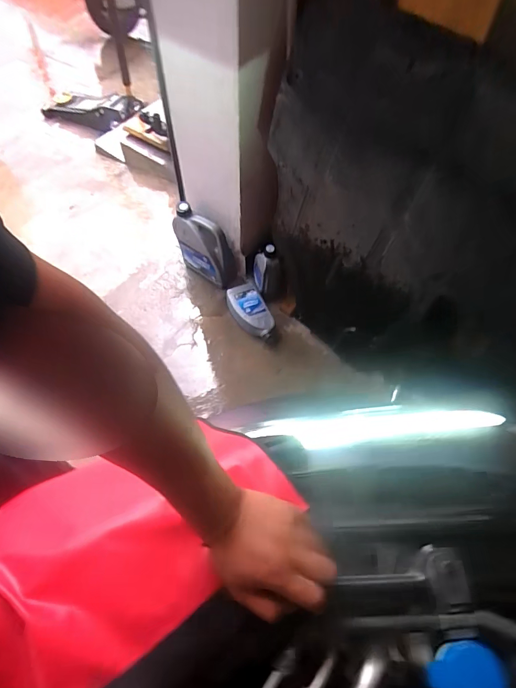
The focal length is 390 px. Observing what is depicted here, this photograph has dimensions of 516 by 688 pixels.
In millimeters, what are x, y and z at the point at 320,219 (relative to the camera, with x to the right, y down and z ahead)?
(174, -342, 1113)

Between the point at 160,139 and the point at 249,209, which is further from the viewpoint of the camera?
the point at 160,139

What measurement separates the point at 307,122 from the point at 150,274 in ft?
2.859

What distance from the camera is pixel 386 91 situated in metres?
0.887

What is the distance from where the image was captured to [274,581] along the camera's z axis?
335 mm

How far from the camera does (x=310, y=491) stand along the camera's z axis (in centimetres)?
43.0

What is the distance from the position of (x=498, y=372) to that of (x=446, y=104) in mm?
691

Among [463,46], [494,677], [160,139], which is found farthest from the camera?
[160,139]

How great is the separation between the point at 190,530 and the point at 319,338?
1.048 meters

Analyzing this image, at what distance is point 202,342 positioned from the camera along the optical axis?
4.686 ft

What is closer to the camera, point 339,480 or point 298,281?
point 339,480

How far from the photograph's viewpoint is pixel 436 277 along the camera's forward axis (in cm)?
107.0

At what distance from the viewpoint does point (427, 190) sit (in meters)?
0.931

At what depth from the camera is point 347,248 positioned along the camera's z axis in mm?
1127

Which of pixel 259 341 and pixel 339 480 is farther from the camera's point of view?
pixel 259 341

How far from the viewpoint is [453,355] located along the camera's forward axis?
114.2cm

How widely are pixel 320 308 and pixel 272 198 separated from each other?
15.06 inches

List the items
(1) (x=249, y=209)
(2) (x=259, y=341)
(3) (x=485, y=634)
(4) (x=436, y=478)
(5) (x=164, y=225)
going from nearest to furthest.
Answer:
(3) (x=485, y=634), (4) (x=436, y=478), (1) (x=249, y=209), (2) (x=259, y=341), (5) (x=164, y=225)

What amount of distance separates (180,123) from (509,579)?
1.514m

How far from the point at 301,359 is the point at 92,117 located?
208.8 centimetres

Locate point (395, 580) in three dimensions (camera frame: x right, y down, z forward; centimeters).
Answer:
(13.6, 23.6, 37.0)

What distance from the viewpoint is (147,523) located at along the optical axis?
403 millimetres

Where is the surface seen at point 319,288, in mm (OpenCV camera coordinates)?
(201, -176, 1290)
